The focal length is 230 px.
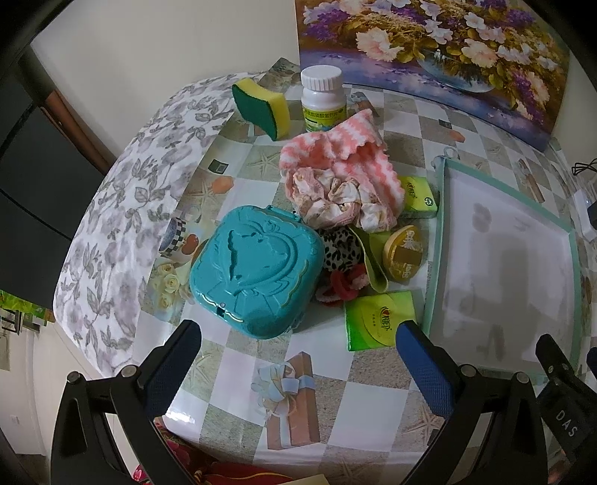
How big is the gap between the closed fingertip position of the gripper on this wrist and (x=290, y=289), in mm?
17

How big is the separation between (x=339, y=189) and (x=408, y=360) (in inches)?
5.60

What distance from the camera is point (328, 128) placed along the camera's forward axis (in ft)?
0.89

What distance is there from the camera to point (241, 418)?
0.18 metres

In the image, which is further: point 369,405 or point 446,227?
point 446,227

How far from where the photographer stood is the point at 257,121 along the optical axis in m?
0.30

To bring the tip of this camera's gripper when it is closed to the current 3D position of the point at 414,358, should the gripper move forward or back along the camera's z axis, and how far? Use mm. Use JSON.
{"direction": "back", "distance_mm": 45}

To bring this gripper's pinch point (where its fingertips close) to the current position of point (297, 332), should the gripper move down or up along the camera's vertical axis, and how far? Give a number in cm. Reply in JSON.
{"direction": "down", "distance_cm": 3.8}

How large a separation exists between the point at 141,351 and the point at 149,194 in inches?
9.70

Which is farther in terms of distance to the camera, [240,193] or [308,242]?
[240,193]

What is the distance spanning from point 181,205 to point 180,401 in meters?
0.24

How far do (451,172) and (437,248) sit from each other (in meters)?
0.13

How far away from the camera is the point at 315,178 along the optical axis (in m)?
0.19

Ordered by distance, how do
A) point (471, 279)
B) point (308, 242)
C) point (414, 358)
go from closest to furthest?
1. point (414, 358)
2. point (308, 242)
3. point (471, 279)

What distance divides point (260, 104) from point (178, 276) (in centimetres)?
24.1

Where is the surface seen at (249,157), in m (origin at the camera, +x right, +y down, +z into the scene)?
(-0.069, -0.143, 0.303)

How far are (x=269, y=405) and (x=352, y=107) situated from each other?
44.2cm

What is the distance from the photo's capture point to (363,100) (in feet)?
1.09

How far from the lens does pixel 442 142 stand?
27.5 centimetres

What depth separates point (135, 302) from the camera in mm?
246

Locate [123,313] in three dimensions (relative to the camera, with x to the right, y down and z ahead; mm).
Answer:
(-240, 79, 243)

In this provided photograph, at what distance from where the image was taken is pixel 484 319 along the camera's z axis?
181 millimetres

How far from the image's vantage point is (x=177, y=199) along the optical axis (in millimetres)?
297

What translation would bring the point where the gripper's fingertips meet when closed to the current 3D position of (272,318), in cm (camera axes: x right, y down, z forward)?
(-1.5, 0.2, 0.3)

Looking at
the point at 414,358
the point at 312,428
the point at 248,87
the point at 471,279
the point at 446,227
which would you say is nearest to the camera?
the point at 414,358

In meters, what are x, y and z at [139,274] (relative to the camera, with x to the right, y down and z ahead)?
(-0.217, 0.025, 0.260)

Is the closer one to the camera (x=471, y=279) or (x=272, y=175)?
(x=471, y=279)
